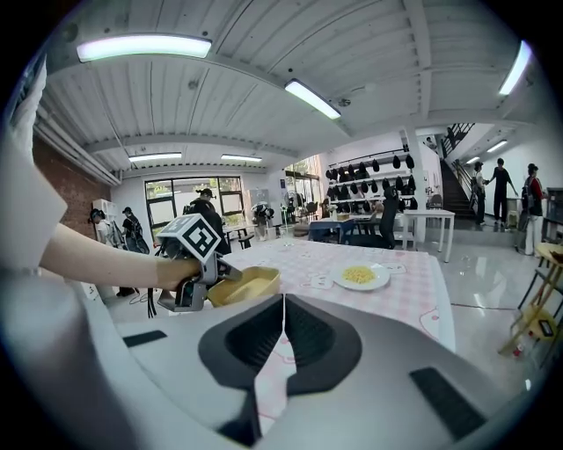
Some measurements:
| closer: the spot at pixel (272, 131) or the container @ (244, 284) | container @ (244, 284) |
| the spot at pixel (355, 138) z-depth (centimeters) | 299 |
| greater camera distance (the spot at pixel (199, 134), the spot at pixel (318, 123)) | spot at pixel (318, 123) |
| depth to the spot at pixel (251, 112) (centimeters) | 208 |
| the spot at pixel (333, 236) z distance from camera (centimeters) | 246 |
